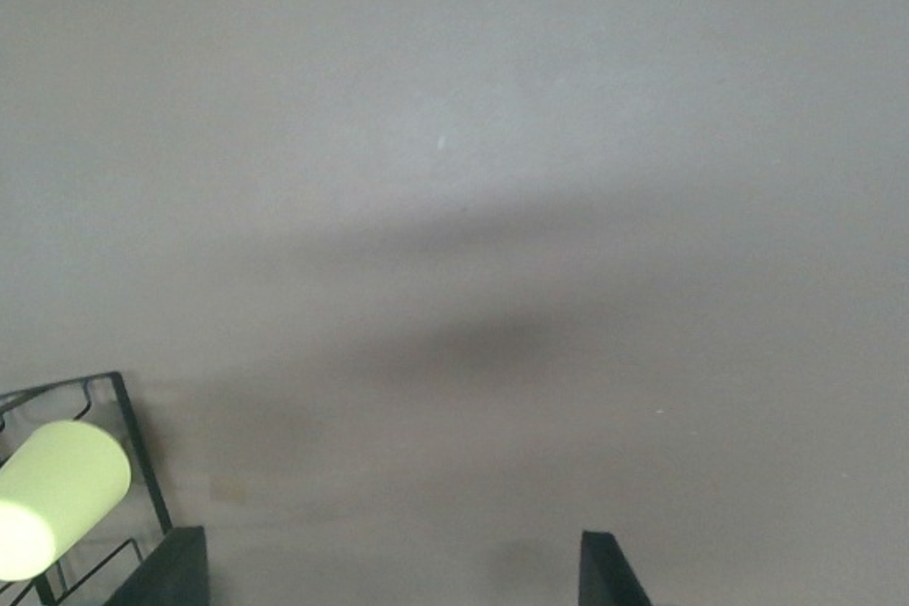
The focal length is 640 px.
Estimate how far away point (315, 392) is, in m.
0.500
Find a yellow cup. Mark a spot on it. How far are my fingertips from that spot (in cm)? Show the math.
Where the fingertips would meet: pixel (399, 544), depth ≈ 16.4 cm
Yellow cup: pixel (67, 475), depth ≈ 39.6 cm
Ahead = object depth − fingertip depth = 39.6 − 16.4 = 23.2 cm
Right of the fingertips ≈ -22.4 cm
Down from the fingertips ≈ 4.2 cm
Distance = √(ahead² + right² + down²) = √(23.2² + (-22.4)² + 4.2²) = 32.5 cm
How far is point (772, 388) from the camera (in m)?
0.478
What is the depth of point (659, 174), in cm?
45.0
